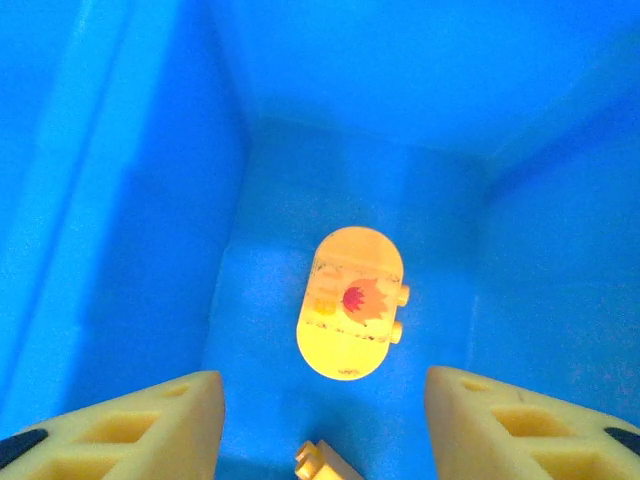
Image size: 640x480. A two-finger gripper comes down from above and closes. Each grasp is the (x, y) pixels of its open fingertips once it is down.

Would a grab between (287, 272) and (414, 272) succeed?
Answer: Yes

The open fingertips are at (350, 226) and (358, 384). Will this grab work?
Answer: No

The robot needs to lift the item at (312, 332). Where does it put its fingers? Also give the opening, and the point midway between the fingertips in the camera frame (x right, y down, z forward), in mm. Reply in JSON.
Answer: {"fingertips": [[281, 287], [417, 320]], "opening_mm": 66, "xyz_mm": [13, 30, 183]}

